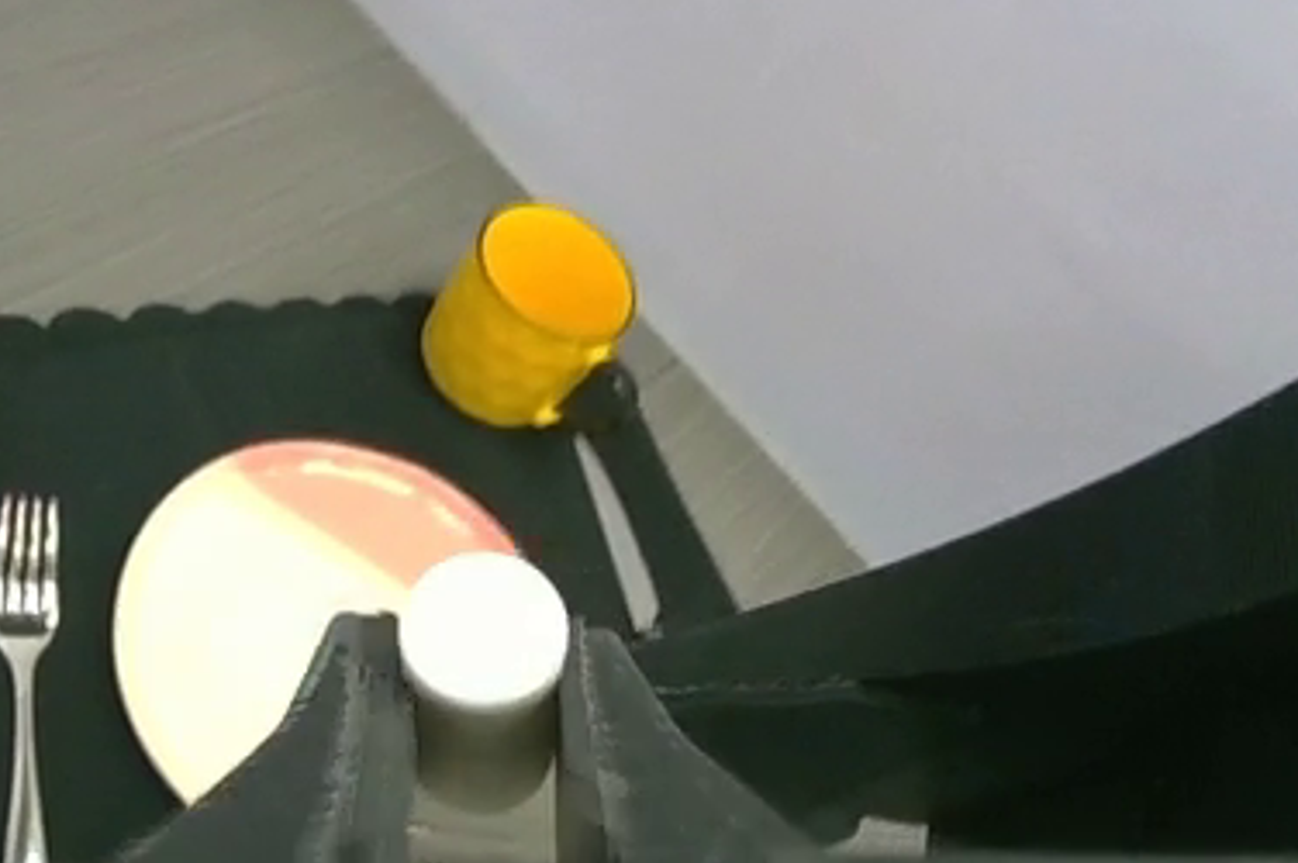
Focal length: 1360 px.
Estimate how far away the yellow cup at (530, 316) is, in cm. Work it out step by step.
Physical size ≈ 11.5 cm
Endpoints: (466, 413), (591, 226)
Size in pixels = √((591 − 466)² + (413 − 226)²) = 225 px
Distance from the camera = focal length × physical size ÷ size in pixels = 1360 × 11.5 ÷ 225 = 69.5 cm
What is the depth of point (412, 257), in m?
0.766
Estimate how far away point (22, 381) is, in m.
0.609
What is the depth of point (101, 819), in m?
0.523
